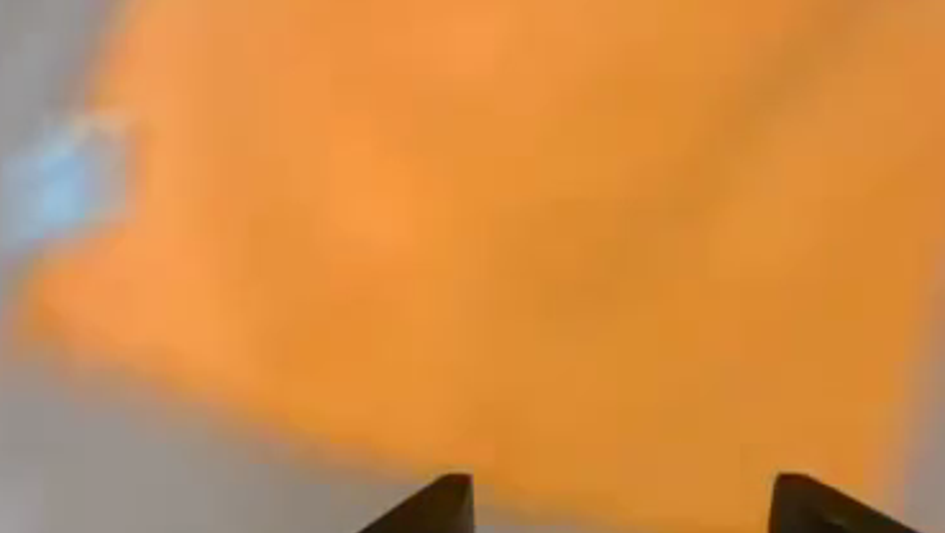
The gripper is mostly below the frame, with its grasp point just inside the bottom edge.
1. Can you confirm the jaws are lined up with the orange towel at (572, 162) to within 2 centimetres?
No
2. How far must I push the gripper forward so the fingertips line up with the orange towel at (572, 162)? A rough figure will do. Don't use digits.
Nine centimetres
